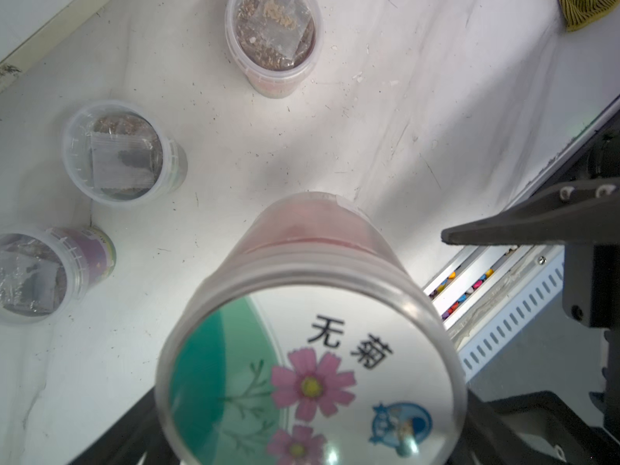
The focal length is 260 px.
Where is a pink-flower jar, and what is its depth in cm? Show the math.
Position in the image: (310, 369)
Edges: (174, 328), (443, 328)
Apparent span = 443 - 174 = 269 px
Physical span ~ 6.4 cm
Depth = focal length * physical span / apparent span = 260 * 6.4 / 269 = 6.2 cm
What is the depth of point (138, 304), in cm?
25.5
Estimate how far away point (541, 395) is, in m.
0.154
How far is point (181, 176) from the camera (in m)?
0.237
